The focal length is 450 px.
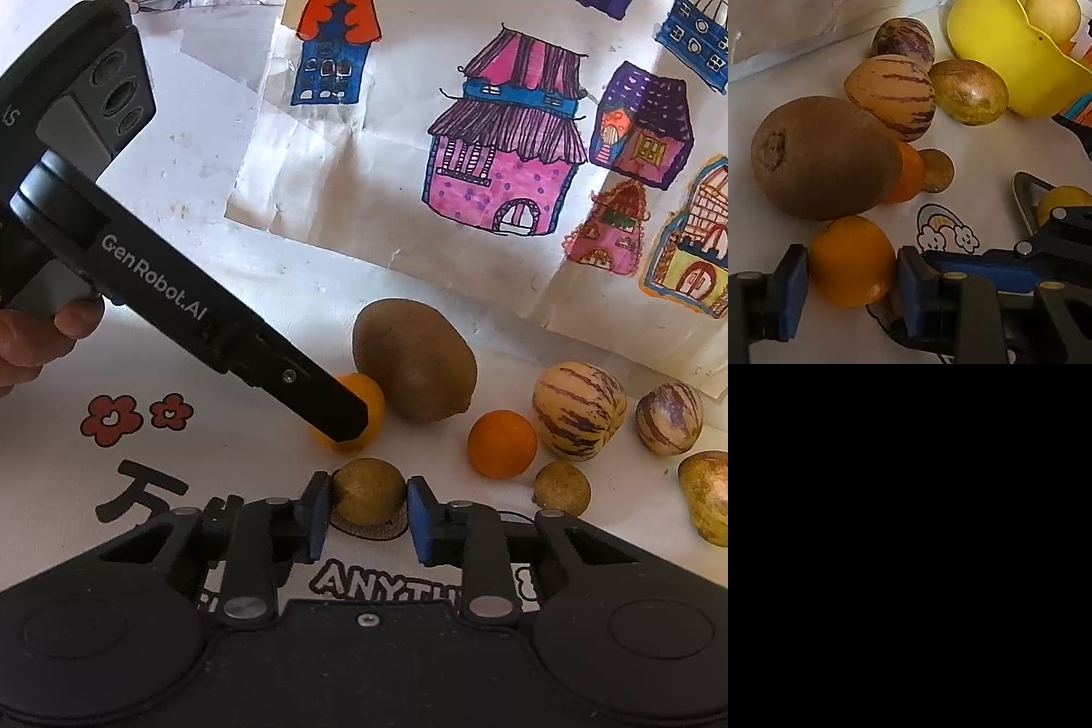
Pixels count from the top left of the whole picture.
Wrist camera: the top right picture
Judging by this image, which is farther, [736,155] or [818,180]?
[736,155]

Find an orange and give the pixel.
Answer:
[852,260]

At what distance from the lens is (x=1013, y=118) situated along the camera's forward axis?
0.48m

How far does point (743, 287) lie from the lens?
10.0 centimetres

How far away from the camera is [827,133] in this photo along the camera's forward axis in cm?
15.8

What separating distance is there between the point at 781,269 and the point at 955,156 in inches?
8.82

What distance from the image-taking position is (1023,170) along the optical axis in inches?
15.98

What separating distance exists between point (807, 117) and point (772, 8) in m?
0.05

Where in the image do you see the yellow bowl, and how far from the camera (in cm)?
[992,46], 42.7 cm

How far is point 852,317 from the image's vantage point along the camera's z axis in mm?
175

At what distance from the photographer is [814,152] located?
0.509ft

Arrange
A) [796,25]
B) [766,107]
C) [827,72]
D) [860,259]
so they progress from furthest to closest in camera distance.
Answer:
[827,72] > [766,107] > [796,25] > [860,259]

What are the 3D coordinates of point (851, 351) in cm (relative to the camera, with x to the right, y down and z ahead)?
(-2.1, 6.6, 16.4)

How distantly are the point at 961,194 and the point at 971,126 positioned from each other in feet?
0.31

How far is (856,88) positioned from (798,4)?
0.239 ft

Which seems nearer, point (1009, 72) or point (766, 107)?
point (766, 107)

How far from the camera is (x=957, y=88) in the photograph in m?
0.35

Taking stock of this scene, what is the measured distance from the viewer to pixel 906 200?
0.24 meters

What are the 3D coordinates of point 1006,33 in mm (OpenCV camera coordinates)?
(96, -141, 409)
